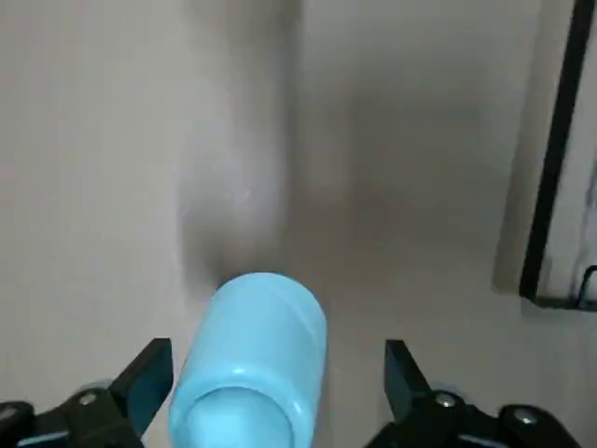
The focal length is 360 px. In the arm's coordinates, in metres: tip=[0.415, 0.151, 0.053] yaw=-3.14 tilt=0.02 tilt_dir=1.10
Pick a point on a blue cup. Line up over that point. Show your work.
Blue cup: at (250, 367)
Going straight down, the gripper lands at: (281, 346)
Error right in the image ≈ -0.009 m
Error up in the image ≈ 0.007 m, after correcting for the viewing angle (in raw pixels, the point is below the landing spot)
Image right, in the arm's axes = (cos(yaw), sin(yaw)) = (cos(-3.14), sin(-3.14)) = (-1.000, -0.002)
Image up, in the arm's axes = (-sin(yaw), cos(yaw)) = (0.002, -1.000)
Move = error right × image right + error up × image up = -0.009 × (-1.000, -0.002) + 0.007 × (0.002, -1.000) = (0.009, -0.007) m
Target = tip + move = (0.415, 0.151) + (0.009, -0.007) = (0.424, 0.144) m
Distance to move = √(0.009² + (-0.007)²) = 0.011 m
Lined up to begin with (within 0.02 m)? 0.011 < 0.02, so yes
